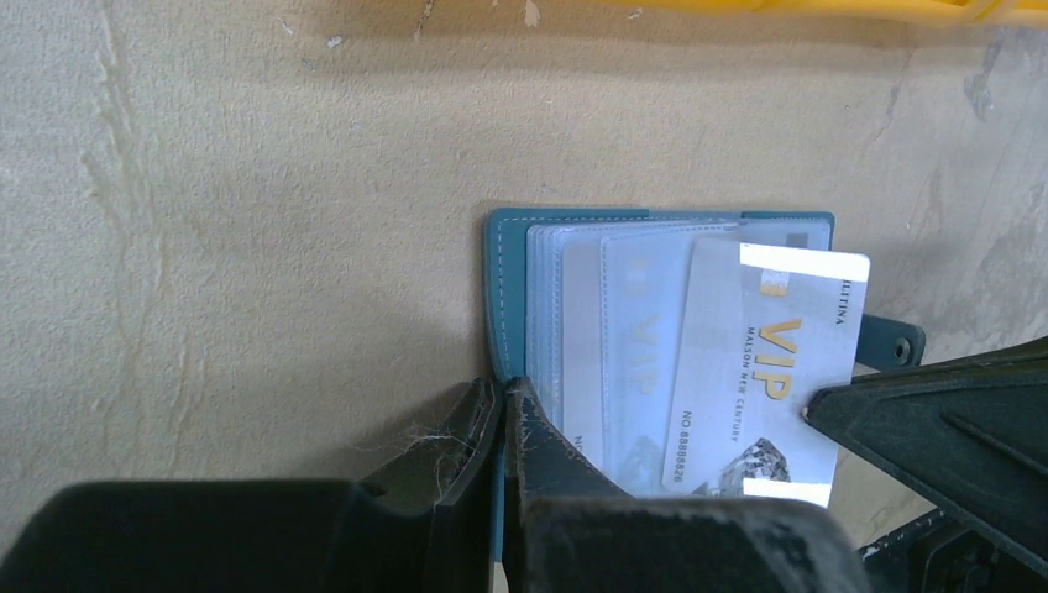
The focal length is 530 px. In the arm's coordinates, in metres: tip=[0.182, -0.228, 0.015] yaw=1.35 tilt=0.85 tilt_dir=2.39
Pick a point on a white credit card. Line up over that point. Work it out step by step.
White credit card: pixel (776, 297)
Spot straight below the gripper: (493, 385)
Offset right in the picture ≈ 0.088 m
Offset up in the picture ≈ 0.025 m
Picture right, in the arm's axes = (cos(yaw), sin(yaw)) = (cos(1.35), sin(1.35)) = (0.219, 0.976)
Picture up, in the arm's axes = (-sin(yaw), cos(yaw)) = (-0.976, 0.219)
Move = offset right × picture right + offset up × picture up = 0.088 × (0.219, 0.976) + 0.025 × (-0.976, 0.219) = (-0.005, 0.091) m
New position = tip + move = (0.182, -0.228) + (-0.005, 0.091) = (0.177, -0.137) m
Length of the move = √((-0.005)² + 0.091²) = 0.091 m
Already lined up (within 0.02 m)? 0.091 ≥ 0.02, so no
